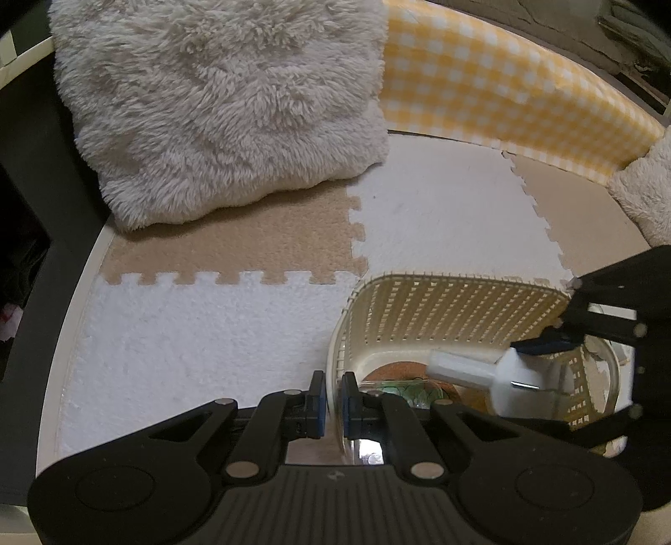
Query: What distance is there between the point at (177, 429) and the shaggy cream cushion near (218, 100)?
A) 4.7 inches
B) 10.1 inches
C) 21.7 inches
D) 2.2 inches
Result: B) 10.1 inches
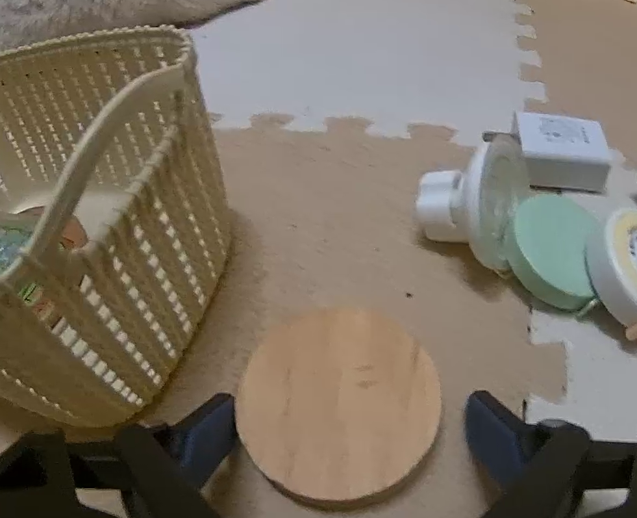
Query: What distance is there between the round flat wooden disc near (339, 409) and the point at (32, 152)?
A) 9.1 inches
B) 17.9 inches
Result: A) 9.1 inches
